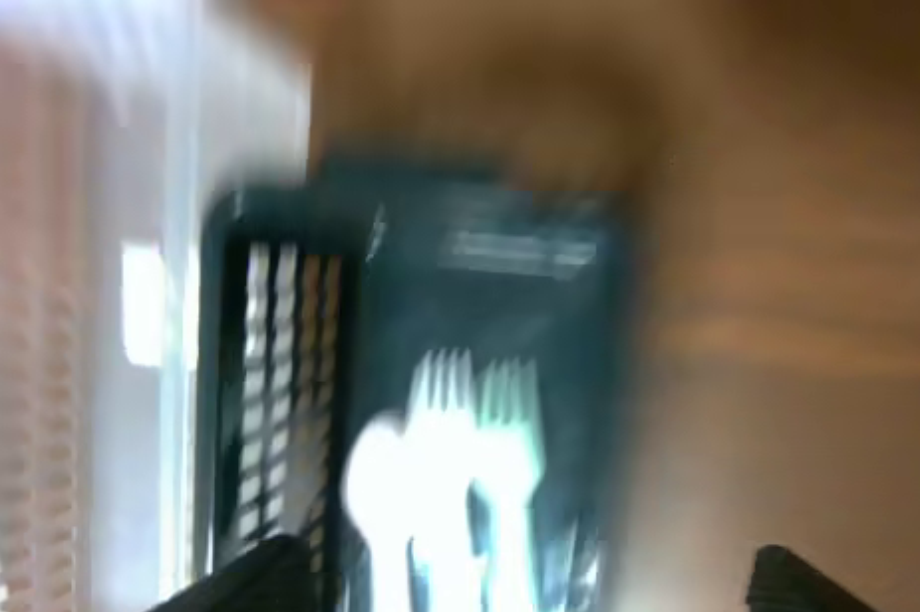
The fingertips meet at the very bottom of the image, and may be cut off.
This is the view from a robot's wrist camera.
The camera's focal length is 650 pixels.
[INFO] fingertip advance needed to reach the white basket located at 88,110 (cm): 23.6
[INFO] fingertip advance needed to reach the fork located at 507,477 (cm): 15.6
[INFO] the fork located at 507,477 left-right offset from the gripper axis (cm; positive means right): -0.9
[INFO] lateral correction for the white basket located at 88,110: left
